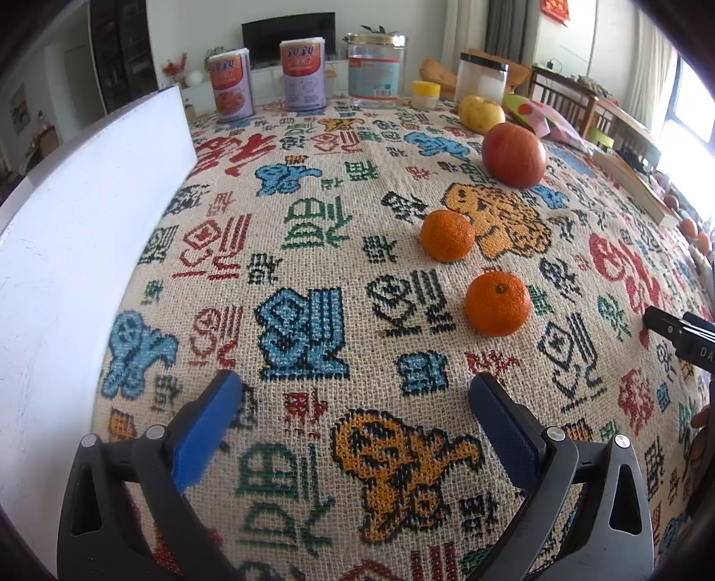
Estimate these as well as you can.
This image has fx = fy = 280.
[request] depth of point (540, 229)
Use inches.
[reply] 7.0 inches.
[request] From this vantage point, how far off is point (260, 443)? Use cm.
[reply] Estimated at 9.7 centimetres.
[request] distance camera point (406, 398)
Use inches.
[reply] 4.3 inches.
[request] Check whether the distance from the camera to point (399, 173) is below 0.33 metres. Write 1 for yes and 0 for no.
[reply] 1
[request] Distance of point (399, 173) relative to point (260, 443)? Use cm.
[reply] Just about 21.5 centimetres.
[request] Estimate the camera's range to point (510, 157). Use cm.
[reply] Around 19.4 centimetres.
